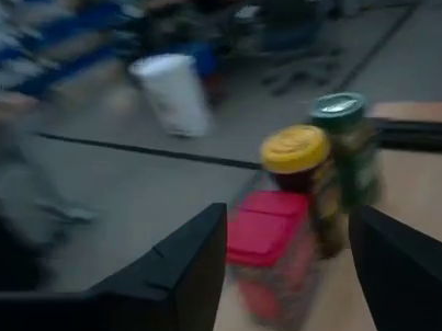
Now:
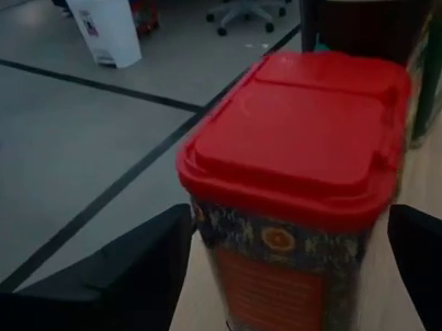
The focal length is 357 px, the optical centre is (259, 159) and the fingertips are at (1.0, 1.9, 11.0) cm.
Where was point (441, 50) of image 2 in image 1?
[353, 169]
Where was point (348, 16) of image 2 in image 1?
[289, 179]
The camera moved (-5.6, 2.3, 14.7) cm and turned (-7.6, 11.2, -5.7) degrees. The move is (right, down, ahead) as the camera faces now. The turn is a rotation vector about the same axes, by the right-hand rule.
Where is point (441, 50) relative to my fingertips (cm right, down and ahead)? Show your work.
Match in image 1: (353, 169)
Lens distortion: small
With the camera's turn undone = (353, 169) rotated by (7.6, -11.2, 5.7) degrees = (282, 128)
Parallax in x = 282 - 441 = -159 px
Pixels from centre = 282 - 259 = 23 px
Depth = (focal length * move right - pixels from centre * move ahead) / parallax = (357 * (-5.6) - 23 * 14.7) / (-159) = (-1999.2 - 338.1) / (-159) = -2337.3 / (-159) = 14.7 cm
Right of the camera = (x - centre x) * depth / focal length = (441 - 259) * 14.7 / 357 = 7.5 cm
Down from the camera = (y - centre y) * depth / focal length = (50 - 159) * 14.7 / 357 = -4.5 cm
From the fingertips = (right, down, depth) - fingertips = (7.5, -4.5, 14.7) - (1.0, 1.9, 11.0) = (6.5, -6.4, 3.7) cm
Between the fingers? no
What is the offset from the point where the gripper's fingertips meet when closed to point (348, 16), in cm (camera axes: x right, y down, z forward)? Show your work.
Match in image 1: (289, 179)
Lens distortion: small
With the camera's turn undone = (289, 179) rotated by (7.6, -11.2, 5.7) degrees = (219, 131)
Parallax in x = 219 - 348 = -129 px
Pixels from centre = 219 - 259 = -40 px
Depth = (focal length * move right - pixels from centre * move ahead) / parallax = (357 * (-5.6) - (-40) * 14.7) / (-129) = (-1999.2 - (-588)) / (-129) = -1411.2 / (-129) = 10.9 cm
Right of the camera = (x - centre x) * depth / focal length = (348 - 259) * 10.9 / 357 = 2.7 cm
Down from the camera = (y - centre y) * depth / focal length = (16 - 159) * 10.9 / 357 = -4.4 cm
From the fingertips = (right, down, depth) - fingertips = (2.7, -4.4, 10.9) - (1.0, 1.9, 11.0) = (1.7, -6.3, -0.1) cm
Between the fingers? no
